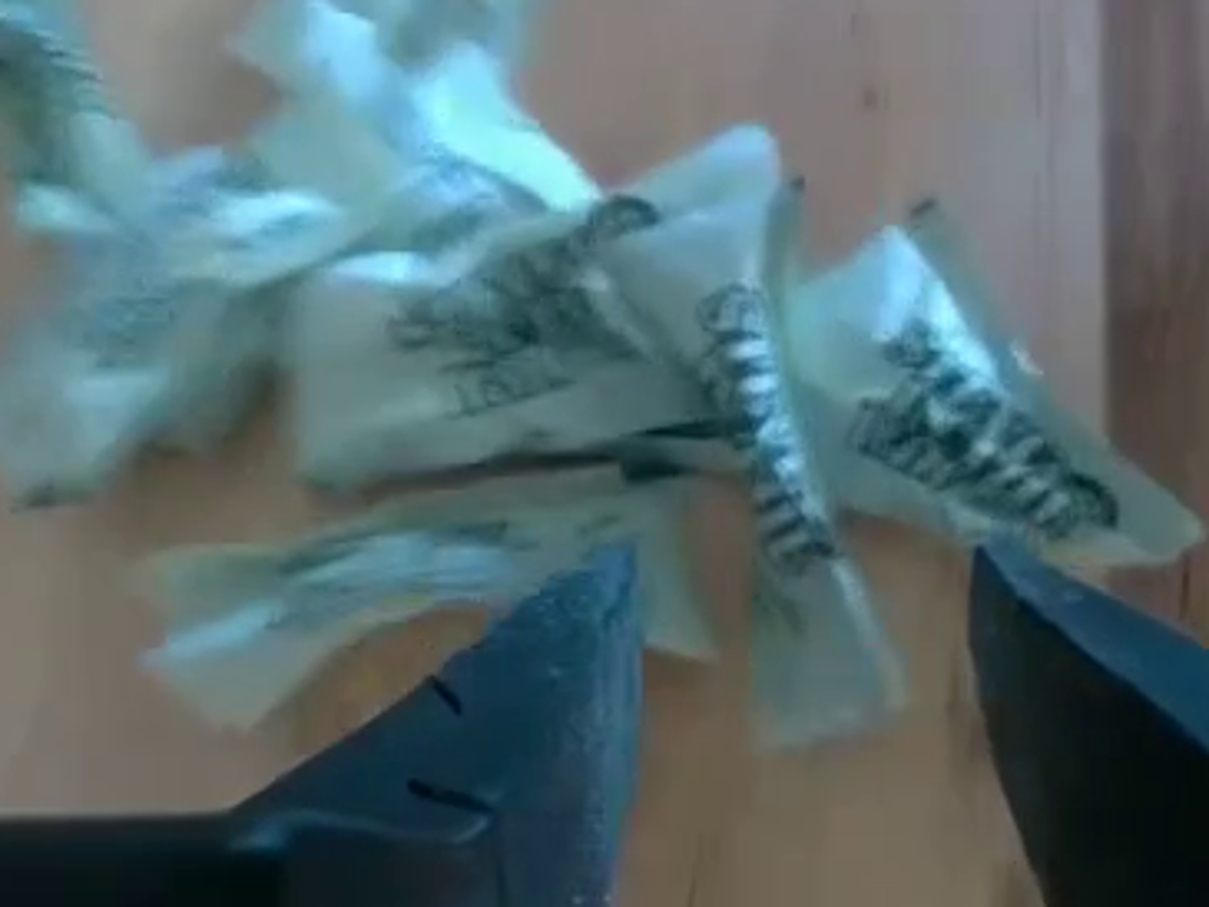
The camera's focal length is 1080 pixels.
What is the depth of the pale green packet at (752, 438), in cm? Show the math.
Real size: about 6.4 cm
Edge pixels: (697, 208), (824, 740)
Size in the image = sqrt((824 - 697)^2 + (740 - 208)^2) = 547 px
Depth = focal length * real size / size in the image = 1080 * 6.4 / 547 = 12.6 cm
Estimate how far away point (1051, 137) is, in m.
0.142
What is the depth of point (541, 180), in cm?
13.2
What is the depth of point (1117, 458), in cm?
13.1
